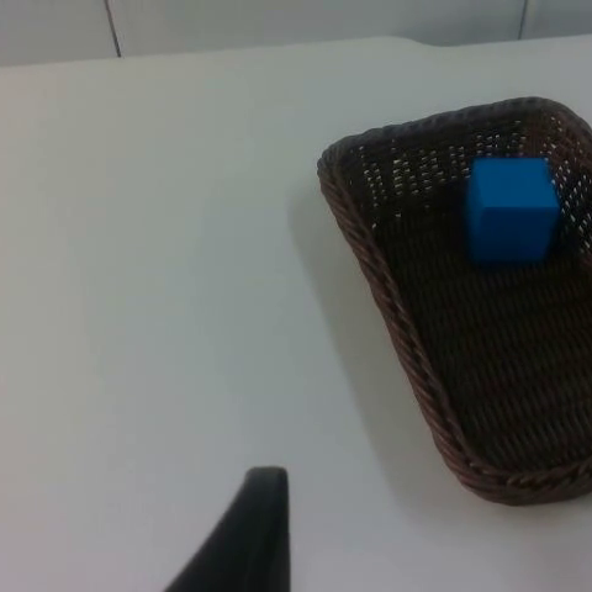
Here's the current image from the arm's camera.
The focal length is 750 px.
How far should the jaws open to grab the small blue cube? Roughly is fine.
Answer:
Maybe 6 centimeters.
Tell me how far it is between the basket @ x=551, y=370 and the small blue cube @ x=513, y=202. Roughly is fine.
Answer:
My estimate is 11 centimeters.
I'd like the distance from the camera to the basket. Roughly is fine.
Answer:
About 47 centimeters from the camera.
